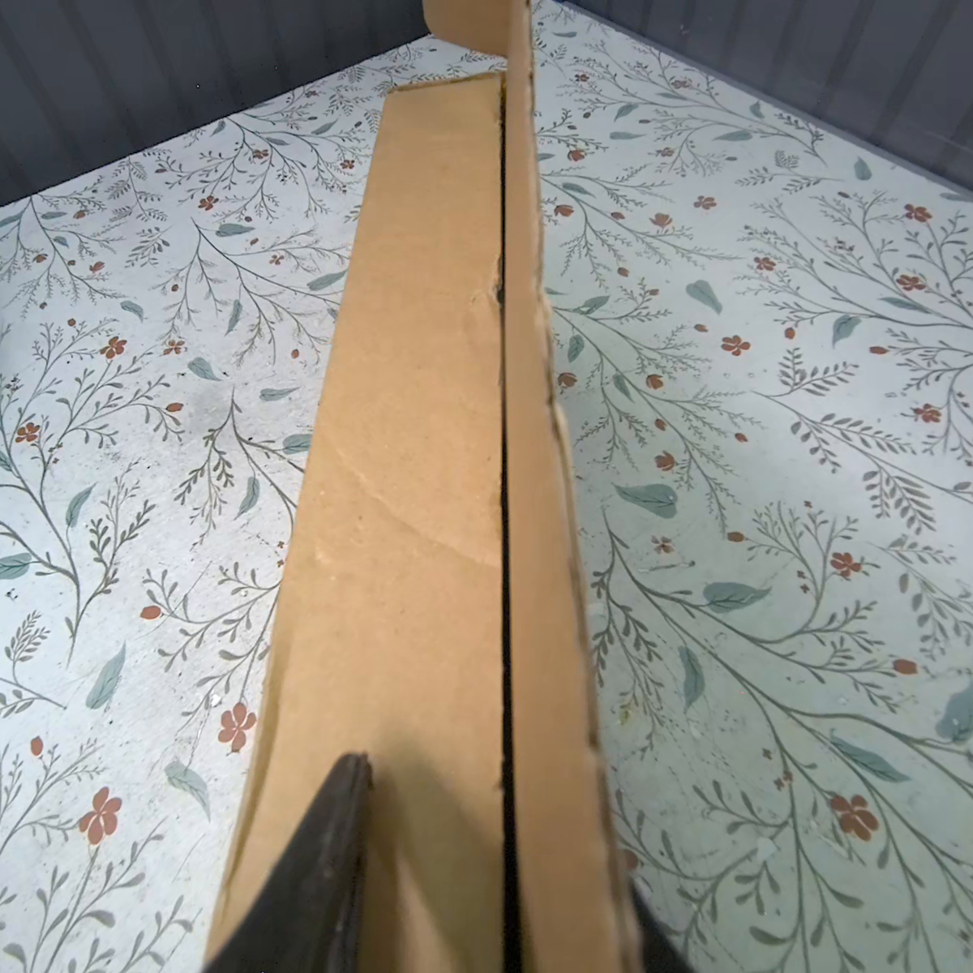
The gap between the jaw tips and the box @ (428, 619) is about 28 mm.
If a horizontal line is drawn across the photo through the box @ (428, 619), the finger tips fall below it.
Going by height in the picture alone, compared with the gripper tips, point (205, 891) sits lower.
